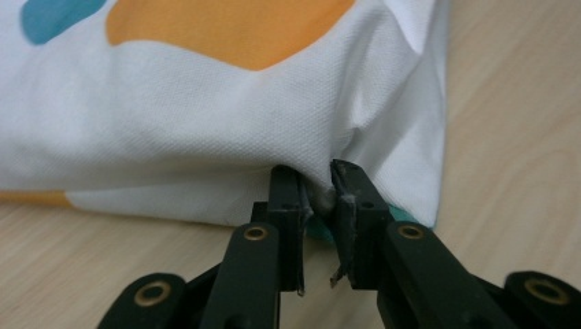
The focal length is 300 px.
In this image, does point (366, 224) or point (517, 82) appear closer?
point (366, 224)

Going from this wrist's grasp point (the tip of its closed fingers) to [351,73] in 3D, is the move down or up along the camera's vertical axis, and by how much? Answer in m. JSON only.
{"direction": "up", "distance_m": 0.040}

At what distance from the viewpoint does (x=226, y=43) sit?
12.9 centimetres

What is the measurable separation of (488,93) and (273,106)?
136 millimetres

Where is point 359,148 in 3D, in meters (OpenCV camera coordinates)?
(0.029, -0.006, 0.122)

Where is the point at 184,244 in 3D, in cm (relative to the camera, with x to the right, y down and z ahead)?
(-3.6, 2.8, 10.1)

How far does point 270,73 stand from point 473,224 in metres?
0.105

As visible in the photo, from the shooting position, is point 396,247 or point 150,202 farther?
point 150,202

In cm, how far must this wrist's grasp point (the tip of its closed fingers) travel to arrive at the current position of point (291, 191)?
3.0

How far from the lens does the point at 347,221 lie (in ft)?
0.270

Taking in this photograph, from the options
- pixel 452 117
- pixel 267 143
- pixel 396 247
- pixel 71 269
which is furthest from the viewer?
pixel 452 117

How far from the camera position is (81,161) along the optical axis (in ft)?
0.394

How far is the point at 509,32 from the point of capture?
0.189 metres

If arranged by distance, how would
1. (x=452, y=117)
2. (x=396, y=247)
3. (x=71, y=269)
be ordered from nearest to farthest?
(x=396, y=247)
(x=71, y=269)
(x=452, y=117)

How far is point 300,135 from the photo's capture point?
0.088 m

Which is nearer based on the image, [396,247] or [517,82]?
[396,247]

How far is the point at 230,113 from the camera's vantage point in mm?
92

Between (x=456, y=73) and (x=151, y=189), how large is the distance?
0.173m

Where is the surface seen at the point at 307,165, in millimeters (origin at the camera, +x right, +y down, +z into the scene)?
(6, 0, 90)

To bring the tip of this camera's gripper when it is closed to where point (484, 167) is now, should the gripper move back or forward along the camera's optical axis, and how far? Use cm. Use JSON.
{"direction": "forward", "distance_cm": 2.6}

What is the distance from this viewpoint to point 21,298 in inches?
4.31

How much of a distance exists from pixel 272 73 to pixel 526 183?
125 mm

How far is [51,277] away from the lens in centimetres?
11.3

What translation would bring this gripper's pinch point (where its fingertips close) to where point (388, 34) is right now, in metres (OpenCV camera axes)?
(0.029, -0.058, 0.005)

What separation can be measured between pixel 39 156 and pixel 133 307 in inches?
3.39

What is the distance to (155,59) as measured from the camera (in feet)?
0.348

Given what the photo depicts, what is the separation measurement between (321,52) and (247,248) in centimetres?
6.5
